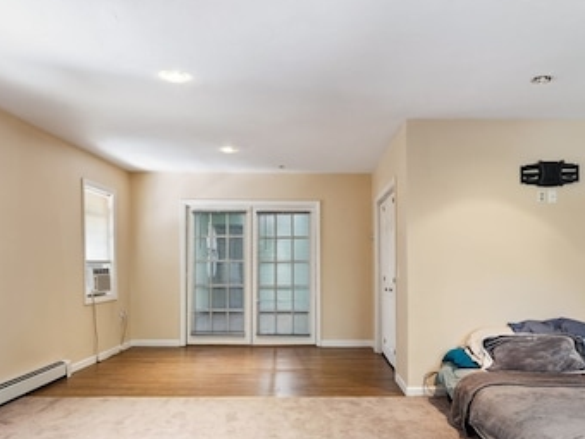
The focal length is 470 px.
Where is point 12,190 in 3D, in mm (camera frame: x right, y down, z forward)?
(-2361, -217, 4363)

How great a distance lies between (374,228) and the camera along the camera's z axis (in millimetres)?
6318

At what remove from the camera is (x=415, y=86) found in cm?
341

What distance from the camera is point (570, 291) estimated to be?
389cm

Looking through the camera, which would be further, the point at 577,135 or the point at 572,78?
the point at 577,135

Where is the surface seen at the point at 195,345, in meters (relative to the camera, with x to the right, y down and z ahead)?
(-1.33, 1.78, 6.63)

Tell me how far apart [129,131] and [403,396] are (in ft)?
11.6

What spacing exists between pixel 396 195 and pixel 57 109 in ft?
9.80

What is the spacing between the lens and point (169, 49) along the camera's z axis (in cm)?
299

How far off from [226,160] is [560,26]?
161 inches

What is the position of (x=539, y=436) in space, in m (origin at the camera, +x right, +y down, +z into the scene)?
(1.17, 1.03, 2.04)

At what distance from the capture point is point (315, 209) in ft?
21.9

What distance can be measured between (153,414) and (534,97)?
377 centimetres

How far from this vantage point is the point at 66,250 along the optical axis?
16.8 feet

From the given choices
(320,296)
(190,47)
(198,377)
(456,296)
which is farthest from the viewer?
(320,296)

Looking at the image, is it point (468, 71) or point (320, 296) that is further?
point (320, 296)

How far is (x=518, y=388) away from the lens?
109 inches

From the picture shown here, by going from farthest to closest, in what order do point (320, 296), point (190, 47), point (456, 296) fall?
point (320, 296), point (456, 296), point (190, 47)

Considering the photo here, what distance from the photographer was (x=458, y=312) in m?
3.94

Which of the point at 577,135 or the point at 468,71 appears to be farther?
the point at 577,135

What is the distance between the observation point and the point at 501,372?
313 centimetres

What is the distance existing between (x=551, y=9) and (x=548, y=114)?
1.79 metres

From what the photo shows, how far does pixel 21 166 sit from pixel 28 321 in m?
1.37
